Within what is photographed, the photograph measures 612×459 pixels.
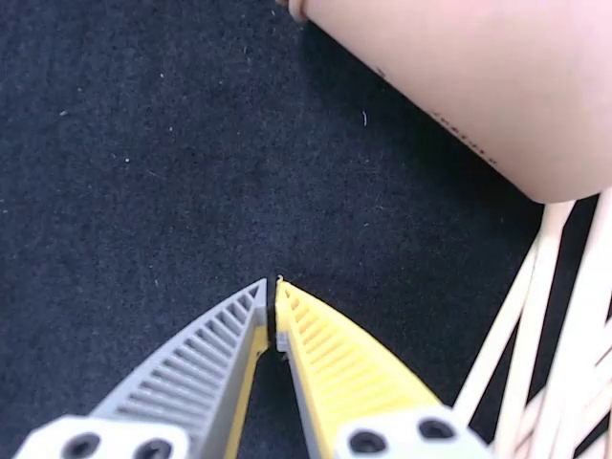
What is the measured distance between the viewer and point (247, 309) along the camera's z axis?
0.124 meters

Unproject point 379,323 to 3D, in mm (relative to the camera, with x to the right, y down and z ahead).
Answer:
(27, 34, 153)

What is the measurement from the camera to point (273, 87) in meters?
0.168

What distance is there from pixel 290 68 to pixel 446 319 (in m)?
0.110

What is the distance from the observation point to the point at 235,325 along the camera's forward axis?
0.371 ft

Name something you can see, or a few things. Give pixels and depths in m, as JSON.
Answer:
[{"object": "table", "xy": [144, 143], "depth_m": 0.167}]

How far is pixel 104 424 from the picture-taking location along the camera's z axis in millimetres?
76

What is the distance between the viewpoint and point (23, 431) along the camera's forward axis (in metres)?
0.156

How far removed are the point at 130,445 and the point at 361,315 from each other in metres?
0.096

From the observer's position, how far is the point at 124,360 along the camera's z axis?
0.158 meters

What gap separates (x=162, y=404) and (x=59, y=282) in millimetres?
99

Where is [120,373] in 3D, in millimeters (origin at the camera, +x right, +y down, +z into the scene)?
(-66, 53, 157)

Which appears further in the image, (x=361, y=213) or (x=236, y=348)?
(x=361, y=213)

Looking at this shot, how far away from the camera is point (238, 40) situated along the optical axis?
0.564 feet

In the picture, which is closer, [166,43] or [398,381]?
[398,381]

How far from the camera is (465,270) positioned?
154mm

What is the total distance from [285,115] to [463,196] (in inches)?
2.89

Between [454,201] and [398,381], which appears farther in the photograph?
[454,201]
